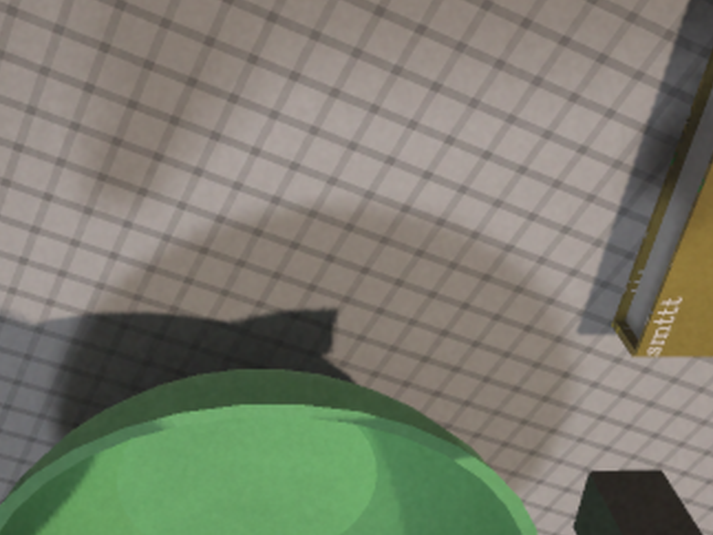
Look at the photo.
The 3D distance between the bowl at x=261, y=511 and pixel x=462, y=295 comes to 7.8 cm.
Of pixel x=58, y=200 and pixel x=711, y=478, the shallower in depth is pixel x=58, y=200.
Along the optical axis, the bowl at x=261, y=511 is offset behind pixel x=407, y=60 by 6.1 cm.
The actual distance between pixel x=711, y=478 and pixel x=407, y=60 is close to 14.9 cm.
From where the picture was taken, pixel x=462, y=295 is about 18.4 cm away.
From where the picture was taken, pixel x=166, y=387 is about 15.6 cm away.
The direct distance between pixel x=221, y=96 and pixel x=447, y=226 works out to 5.5 cm.
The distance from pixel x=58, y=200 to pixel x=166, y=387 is 4.2 cm.
